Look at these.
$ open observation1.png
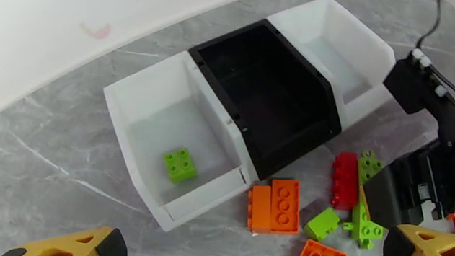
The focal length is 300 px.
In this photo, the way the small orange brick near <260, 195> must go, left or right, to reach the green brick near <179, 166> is left.
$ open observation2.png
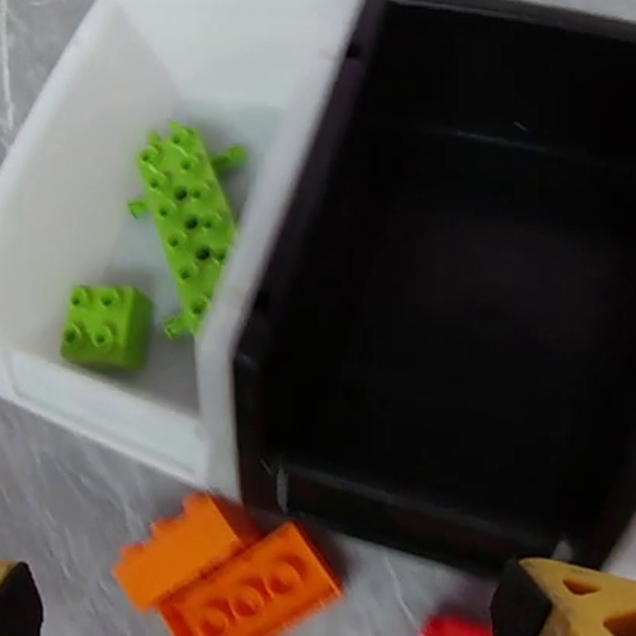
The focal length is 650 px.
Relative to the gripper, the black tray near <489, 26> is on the right.
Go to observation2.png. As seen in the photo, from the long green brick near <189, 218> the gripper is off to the right.
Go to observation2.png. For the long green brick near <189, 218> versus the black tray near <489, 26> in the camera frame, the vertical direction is down.
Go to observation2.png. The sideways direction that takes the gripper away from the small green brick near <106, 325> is right.
